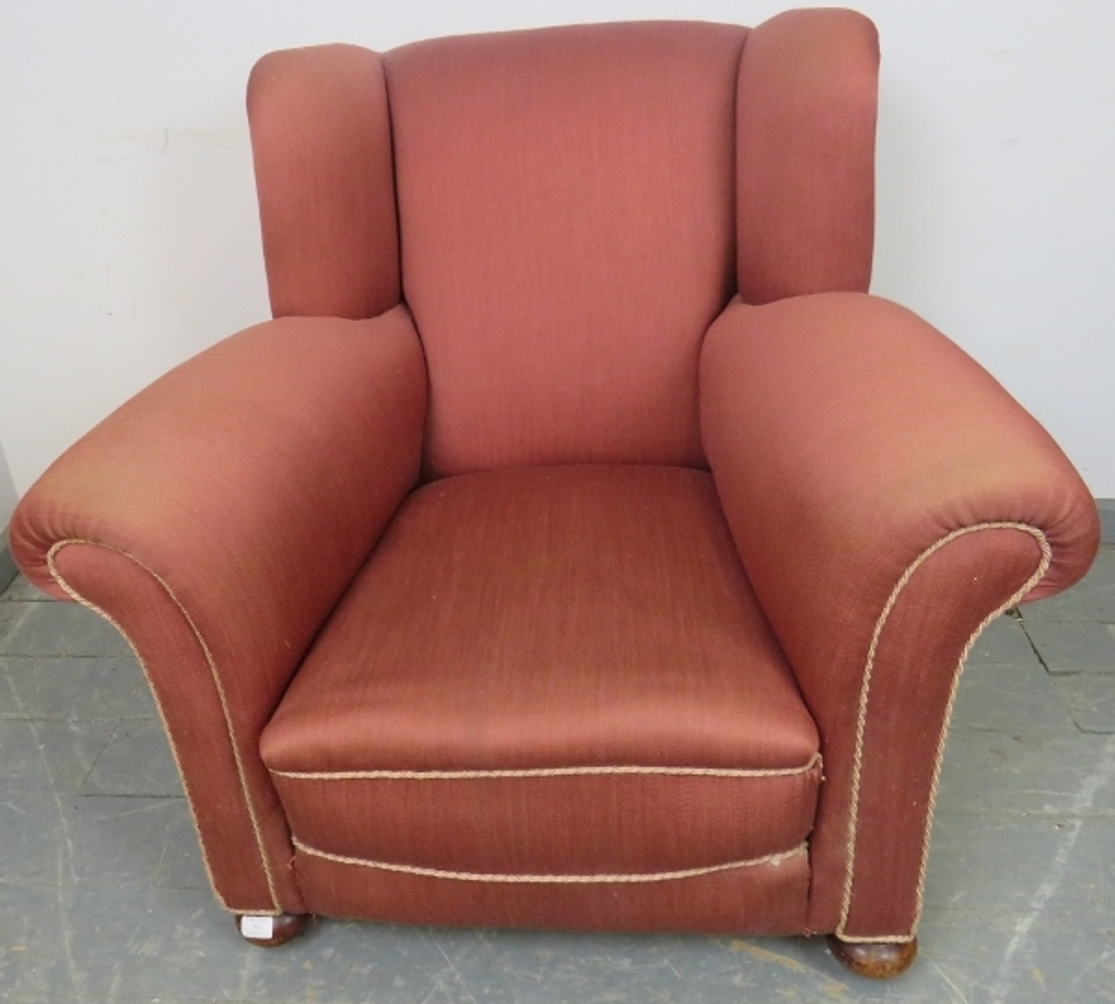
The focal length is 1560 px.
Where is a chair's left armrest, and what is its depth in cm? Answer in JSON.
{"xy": [878, 554], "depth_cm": 139.2}
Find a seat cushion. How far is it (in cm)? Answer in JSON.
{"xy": [551, 690], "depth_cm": 150.1}
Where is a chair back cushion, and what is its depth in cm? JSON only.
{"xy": [565, 234], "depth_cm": 191.0}
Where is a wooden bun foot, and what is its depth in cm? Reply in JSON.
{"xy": [873, 956], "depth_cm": 162.4}
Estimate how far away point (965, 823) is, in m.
1.840
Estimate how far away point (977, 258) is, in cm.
217.5
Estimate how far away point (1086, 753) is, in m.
1.928
